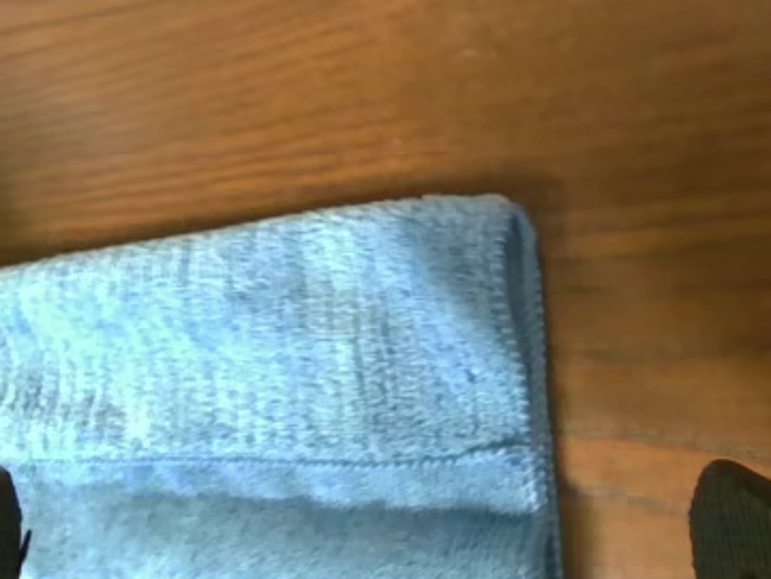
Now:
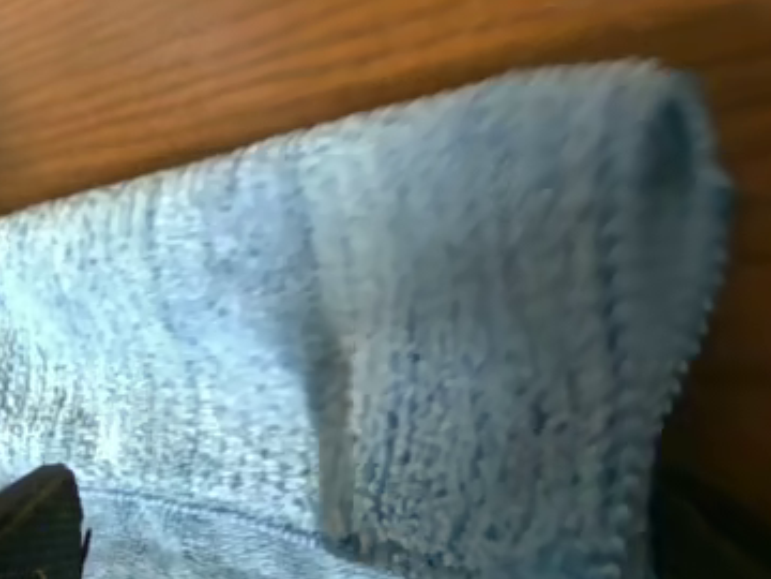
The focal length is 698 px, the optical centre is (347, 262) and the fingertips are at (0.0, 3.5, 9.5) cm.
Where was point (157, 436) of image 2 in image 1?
[181, 415]
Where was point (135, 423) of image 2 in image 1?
[163, 408]
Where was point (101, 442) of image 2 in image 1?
[129, 425]
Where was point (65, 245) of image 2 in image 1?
[110, 283]
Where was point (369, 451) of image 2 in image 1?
[372, 407]
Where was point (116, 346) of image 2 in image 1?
[144, 355]
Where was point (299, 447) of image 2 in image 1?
[300, 411]
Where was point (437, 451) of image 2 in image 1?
[414, 400]
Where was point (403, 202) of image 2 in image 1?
[371, 265]
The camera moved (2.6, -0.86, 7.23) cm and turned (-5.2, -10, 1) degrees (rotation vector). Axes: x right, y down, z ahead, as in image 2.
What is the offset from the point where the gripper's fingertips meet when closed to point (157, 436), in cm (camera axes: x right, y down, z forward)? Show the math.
In image 1: (181, 415)
Lens distortion: small
Without the rotation = (181, 415) rotated by (5.2, 10, -1) degrees = (309, 348)
Parallax in x = 309 - 157 = 152 px
Pixels from centre = 309 - 347 = -38 px
Depth = (focal length * move right - pixels from centre * move ahead) / parallax = (698 * 2.6 - (-38) * 7.23) / 152 = (1814.8 - (-274.74)) / 152 = 2089.54 / 152 = 13.7 cm
Right of the camera = (x - centre x) * depth / focal length = (157 - 347) * 13.7 / 698 = -3.7 cm
Down from the camera = (y - centre y) * depth / focal length = (436 - 262) * 13.7 / 698 = 3.4 cm
Offset = (right, down, depth) - fingertips = (-3.7, 3.4, 13.7) - (0.0, 3.5, 9.5) = (-3.7, -0.1, 4.2) cm
Between the fingers? no
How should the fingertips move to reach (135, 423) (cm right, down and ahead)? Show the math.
In image 1: (163, 408)
Lens distortion: small
Without the rotation = (163, 408) rotated by (5.2, 10, -1) degrees = (292, 342)
Parallax in x = 292 - 135 = 157 px
Pixels from centre = 292 - 347 = -55 px
Depth = (focal length * move right - pixels from centre * move ahead) / parallax = (698 * 2.6 - (-55) * 7.23) / 157 = (1814.8 - (-397.65)) / 157 = 2212.45 / 157 = 14.1 cm
Right of the camera = (x - centre x) * depth / focal length = (135 - 347) * 14.1 / 698 = -4.3 cm
Down from the camera = (y - centre y) * depth / focal length = (423 - 262) * 14.1 / 698 = 3.3 cm
Offset = (right, down, depth) - fingertips = (-4.3, 3.3, 14.1) - (0.0, 3.5, 9.5) = (-4.3, -0.2, 4.6) cm
Between the fingers? no
